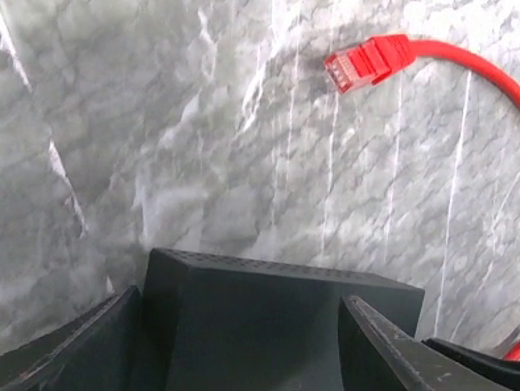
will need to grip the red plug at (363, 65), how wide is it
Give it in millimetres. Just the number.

15

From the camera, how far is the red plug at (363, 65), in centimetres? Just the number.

17.5

